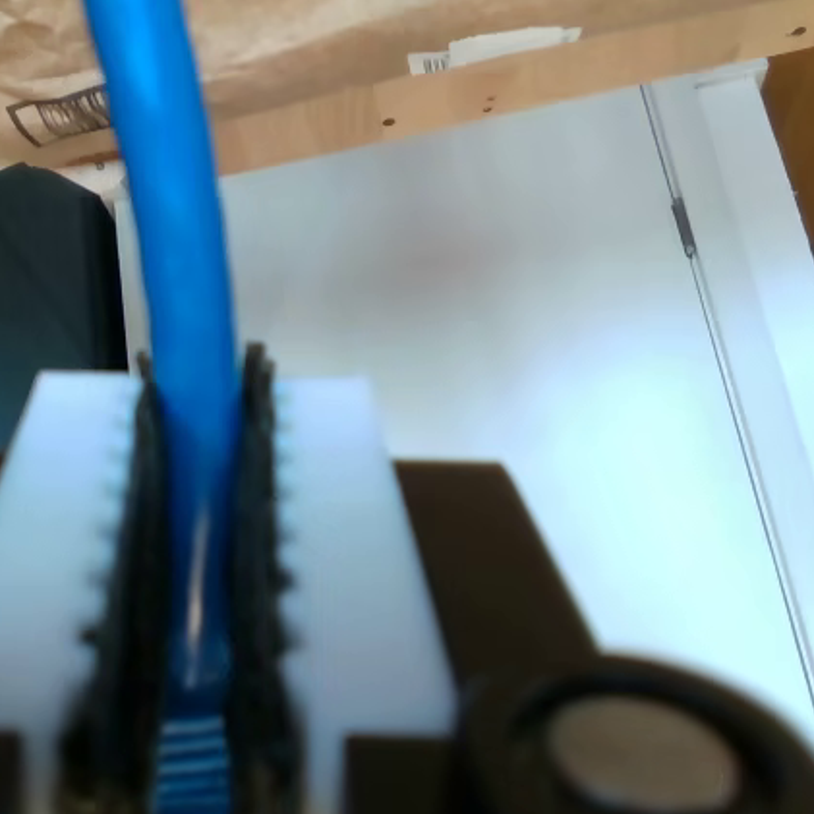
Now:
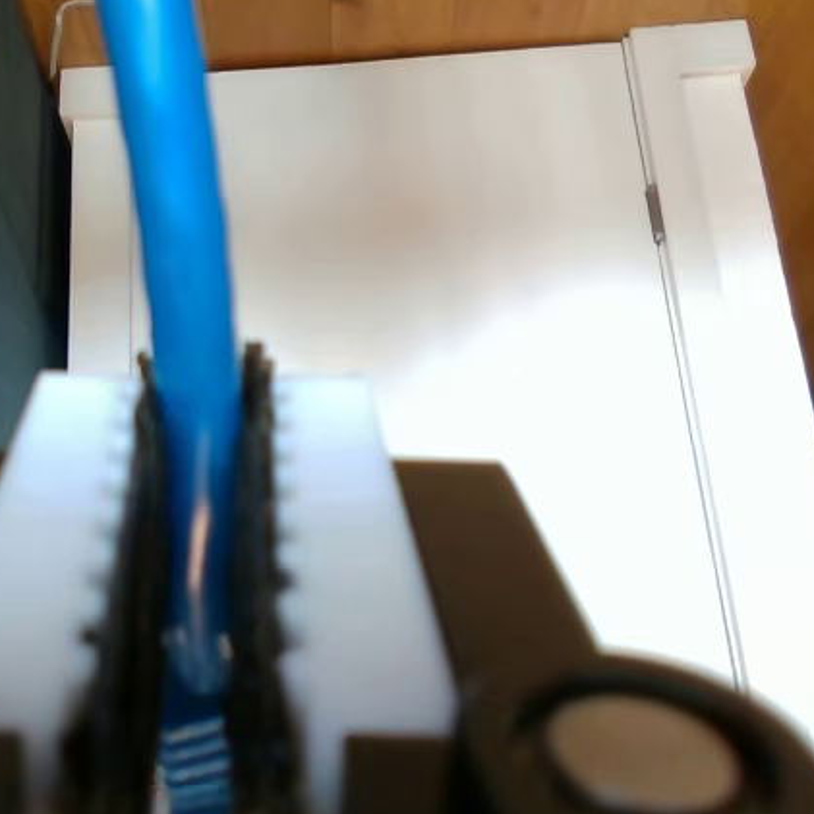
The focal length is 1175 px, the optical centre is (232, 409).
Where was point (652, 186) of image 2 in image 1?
[678, 200]
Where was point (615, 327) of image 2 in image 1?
[655, 346]
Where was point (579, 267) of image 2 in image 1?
[613, 291]
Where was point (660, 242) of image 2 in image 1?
[692, 255]
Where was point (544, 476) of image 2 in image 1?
[600, 501]
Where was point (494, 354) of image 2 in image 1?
[538, 386]
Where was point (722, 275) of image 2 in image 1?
[756, 282]
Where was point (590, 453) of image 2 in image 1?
[643, 474]
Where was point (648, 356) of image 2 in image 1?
[691, 372]
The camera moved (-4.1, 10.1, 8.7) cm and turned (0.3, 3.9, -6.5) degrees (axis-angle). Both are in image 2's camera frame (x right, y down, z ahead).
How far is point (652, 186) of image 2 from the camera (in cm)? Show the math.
Match in image 1: (678, 200)
Lens distortion: small
With the camera's turn undone = (678, 200) rotated by (-0.3, -3.9, 6.5) degrees = (608, 257)
Shift in y = 257 - 186 = 71 px
Pixels from centre = 257 - 409 = -152 px
Depth = (focal length * move down - pixels from centre * move ahead) / shift = (1175 * 10.1 - (-152) * 8.7) / 71 = (11867.5 - (-1322.4)) / 71 = 13189.9 / 71 = 185.8 cm
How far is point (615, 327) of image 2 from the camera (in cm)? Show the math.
Match in image 1: (655, 346)
Lens distortion: small
With the camera's turn undone = (655, 346) rotated by (-0.3, -3.9, 6.5) degrees = (571, 396)
Shift in y = 396 - 327 = 69 px
Pixels from centre = 396 - 409 = -13 px
Depth = (focal length * move down - pixels from centre * move ahead) / shift = (1175 * 10.1 - (-13) * 8.7) / 69 = (11867.5 - (-113.1)) / 69 = 11980.6 / 69 = 173.6 cm
